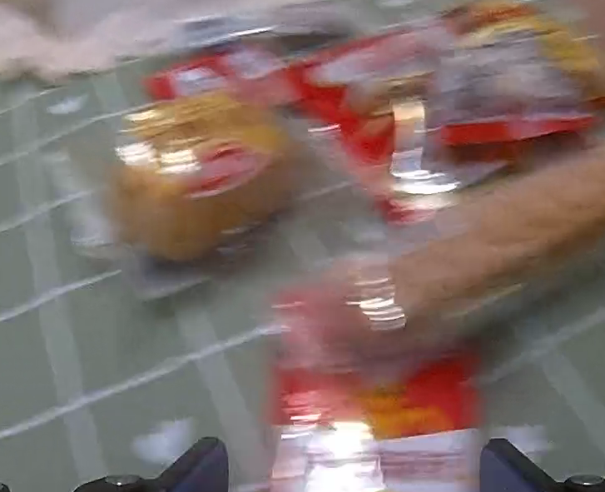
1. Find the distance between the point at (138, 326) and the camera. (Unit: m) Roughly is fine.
0.21 m.
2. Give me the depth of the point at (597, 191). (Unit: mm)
201 mm.
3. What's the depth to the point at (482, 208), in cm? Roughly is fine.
19 cm.
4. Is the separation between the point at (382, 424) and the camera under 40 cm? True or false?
True.
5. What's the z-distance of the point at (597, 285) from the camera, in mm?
206 mm.
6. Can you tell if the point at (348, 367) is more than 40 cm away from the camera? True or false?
False.
